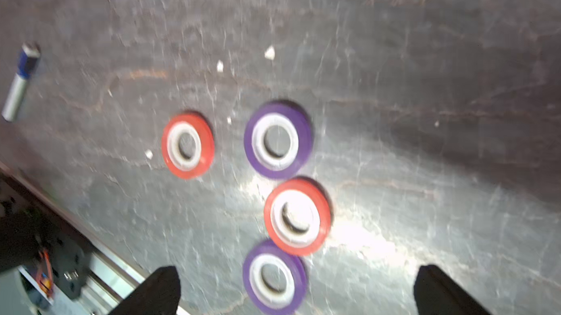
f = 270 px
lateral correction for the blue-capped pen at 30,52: left
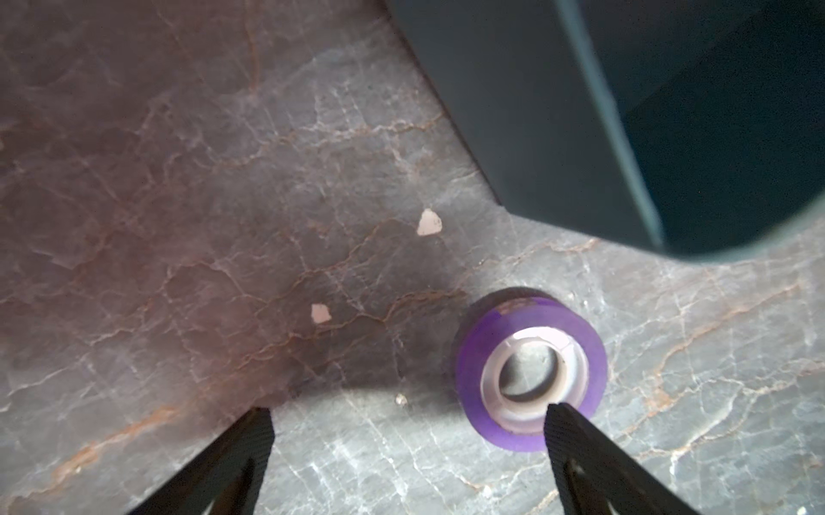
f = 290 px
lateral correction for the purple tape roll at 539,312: right
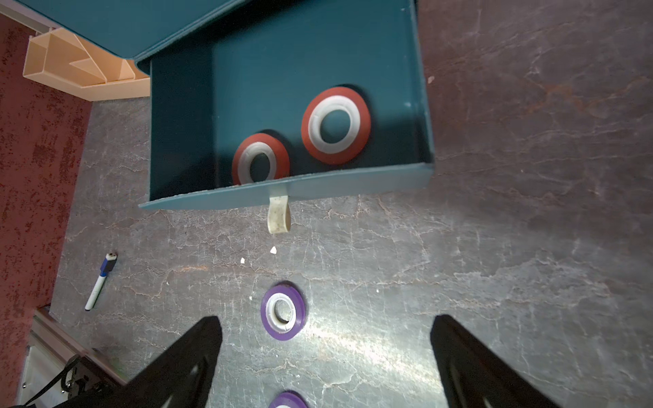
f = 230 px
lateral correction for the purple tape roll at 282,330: left
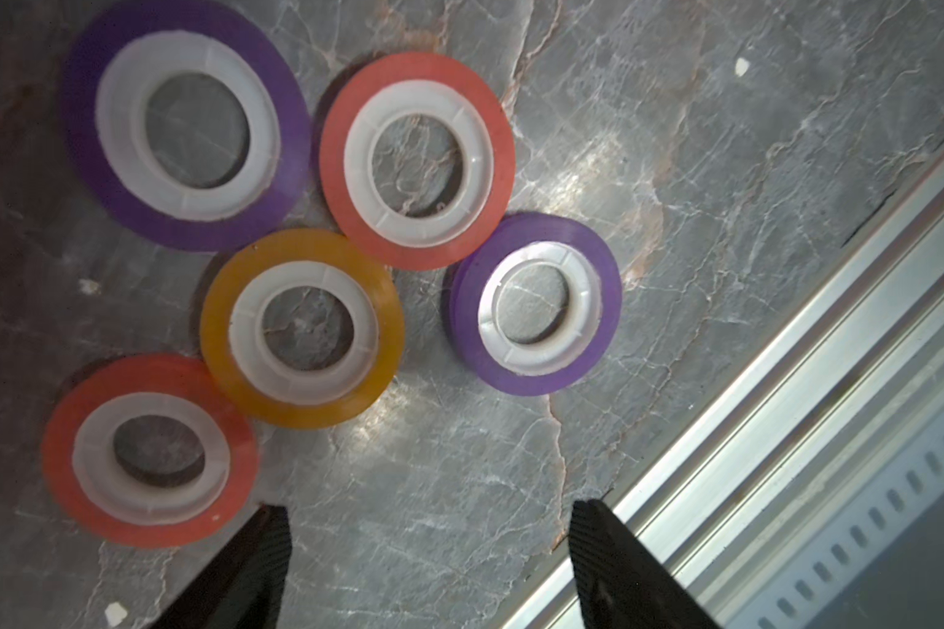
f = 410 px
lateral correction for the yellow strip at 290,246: left
